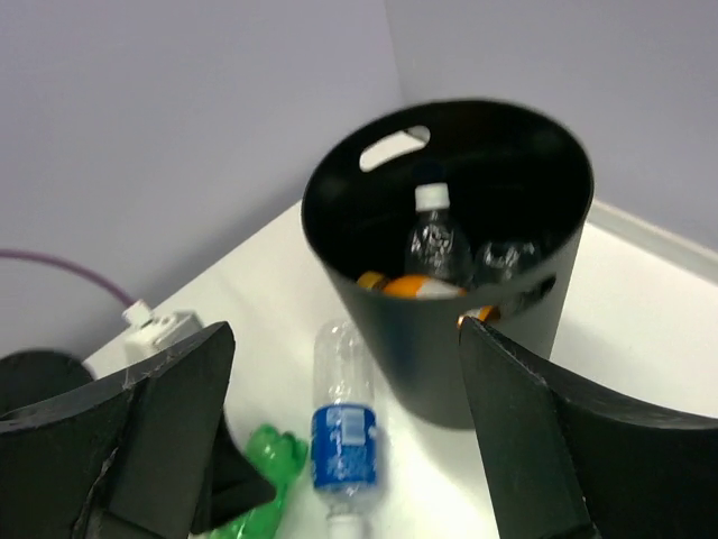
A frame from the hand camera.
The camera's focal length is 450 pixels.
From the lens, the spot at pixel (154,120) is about 542 mm away.
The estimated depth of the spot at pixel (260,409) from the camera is 501 mm.
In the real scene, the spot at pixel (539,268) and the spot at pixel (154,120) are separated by 500 mm, point to point.
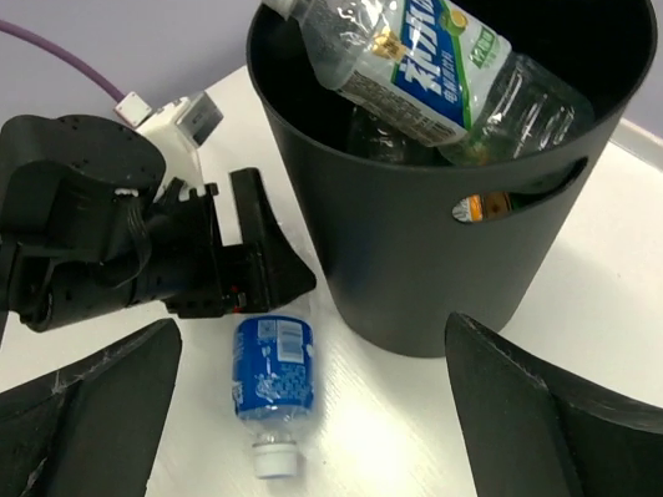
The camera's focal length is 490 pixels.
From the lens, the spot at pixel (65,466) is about 84 mm away.
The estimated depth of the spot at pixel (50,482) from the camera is 79 mm.
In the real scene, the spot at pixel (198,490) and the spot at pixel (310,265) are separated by 212 mm, point to point.
